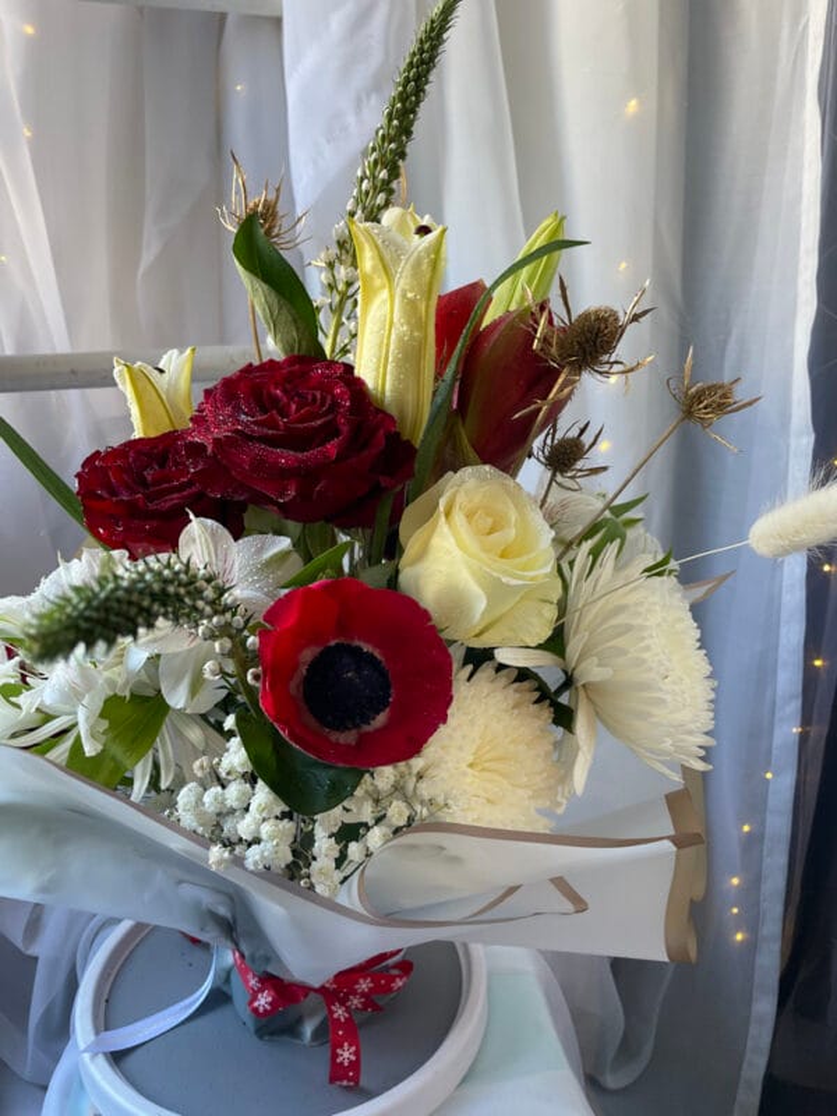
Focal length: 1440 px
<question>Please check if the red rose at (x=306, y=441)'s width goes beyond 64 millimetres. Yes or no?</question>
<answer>yes</answer>
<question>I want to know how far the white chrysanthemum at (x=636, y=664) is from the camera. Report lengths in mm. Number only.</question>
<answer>619</answer>
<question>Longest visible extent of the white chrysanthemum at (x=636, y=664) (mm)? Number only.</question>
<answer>107</answer>
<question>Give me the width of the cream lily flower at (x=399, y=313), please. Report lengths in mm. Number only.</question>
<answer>32</answer>
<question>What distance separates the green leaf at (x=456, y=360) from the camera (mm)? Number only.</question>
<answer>623</answer>
